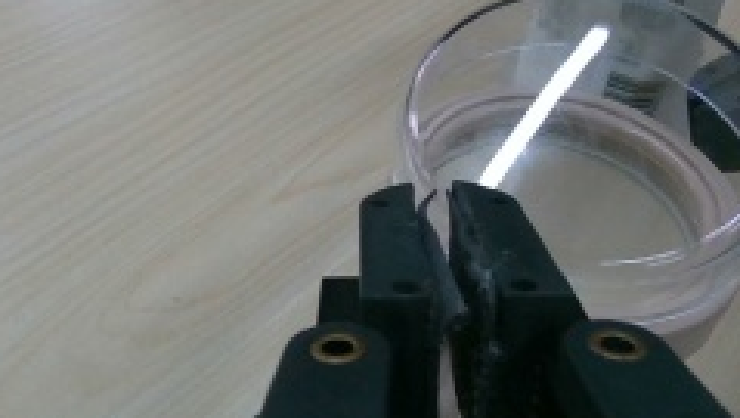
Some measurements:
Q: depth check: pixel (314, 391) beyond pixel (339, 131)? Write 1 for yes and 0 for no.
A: 0
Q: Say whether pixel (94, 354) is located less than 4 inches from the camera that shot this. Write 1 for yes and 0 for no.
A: 0
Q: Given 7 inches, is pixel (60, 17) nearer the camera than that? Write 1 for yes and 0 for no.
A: 0
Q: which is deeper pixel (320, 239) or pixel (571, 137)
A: Pixel (320, 239) sits farther back.
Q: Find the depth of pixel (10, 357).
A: Maybe 8 inches.
